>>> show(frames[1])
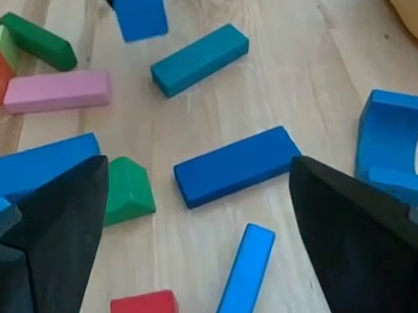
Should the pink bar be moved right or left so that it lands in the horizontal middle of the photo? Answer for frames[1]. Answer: Right.
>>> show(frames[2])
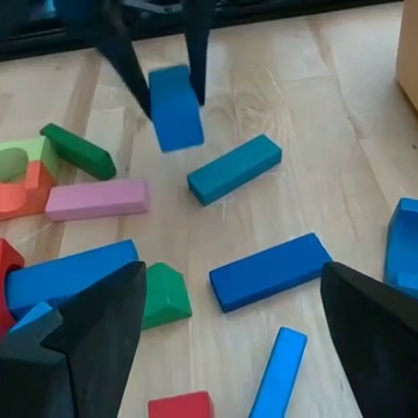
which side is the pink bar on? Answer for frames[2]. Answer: Left.
